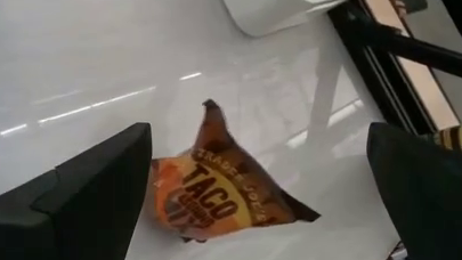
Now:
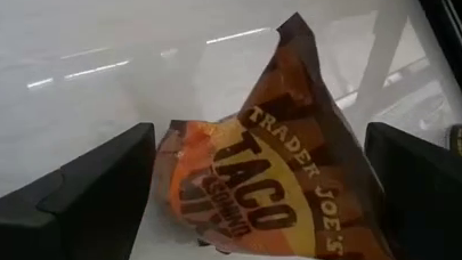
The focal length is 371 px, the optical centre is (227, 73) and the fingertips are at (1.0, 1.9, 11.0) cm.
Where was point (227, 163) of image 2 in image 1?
[191, 183]
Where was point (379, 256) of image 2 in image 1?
[283, 215]
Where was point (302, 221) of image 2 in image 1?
[241, 207]
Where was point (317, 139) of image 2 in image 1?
[238, 159]
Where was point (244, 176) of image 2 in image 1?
[202, 189]
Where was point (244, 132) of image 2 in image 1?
[197, 164]
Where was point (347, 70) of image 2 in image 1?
[291, 113]
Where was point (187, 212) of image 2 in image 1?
[172, 220]
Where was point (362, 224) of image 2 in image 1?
[271, 201]
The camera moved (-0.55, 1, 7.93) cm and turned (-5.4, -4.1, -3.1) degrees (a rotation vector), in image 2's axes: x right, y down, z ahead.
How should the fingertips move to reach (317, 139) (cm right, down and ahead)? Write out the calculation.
In image 1: (238, 159)
Lens distortion: small
Corrected for the turn = (238, 159) rotated by (5.4, 4.1, 3.1) degrees = (261, 124)
Disparity in x = 261 - 317 = -56 px
Pixels from centre = 261 - 227 = 34 px
Depth = (focal length * move right - pixels from centre * move ahead) / disparity = (371 * (-0.55) - 34 * 7.93) / (-56) = (-204.05 - 269.62) / (-56) = -473.67 / (-56) = 8.5 cm
Right of the camera = (x - centre x) * depth / focal length = (317 - 227) * 8.5 / 371 = 2.1 cm
Down from the camera = (y - centre y) * depth / focal length = (139 - 73) * 8.5 / 371 = 1.5 cm
Offset = (right, down, depth) - fingertips = (2.1, 1.5, 8.5) - (1.0, 1.9, 11.0) = (1.1, -0.4, -2.5) cm
Between the fingers? maybe
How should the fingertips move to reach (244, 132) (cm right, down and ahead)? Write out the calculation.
In image 1: (197, 164)
Lens distortion: small, but the point shifts too little to triangulate reliably
Depth: about 11.0 cm
Right of the camera = (x - centre x) * depth / focal length = (244 - 227) * 11.0 / 371 = 0.5 cm
Down from the camera = (y - centre y) * depth / focal length = (132 - 73) * 11.0 / 371 = 1.7 cm
Offset = (right, down, depth) - fingertips = (0.5, 1.7, 11.0) - (1.0, 1.9, 11.0) = (-0.5, -0.2, 0.0) cm
Between the fingers? yes
